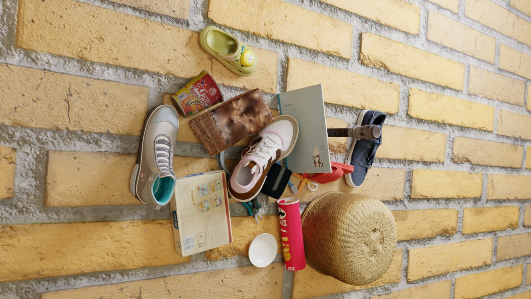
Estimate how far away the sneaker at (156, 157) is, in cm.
92.5
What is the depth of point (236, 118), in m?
0.98
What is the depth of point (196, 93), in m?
0.95
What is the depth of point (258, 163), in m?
1.00
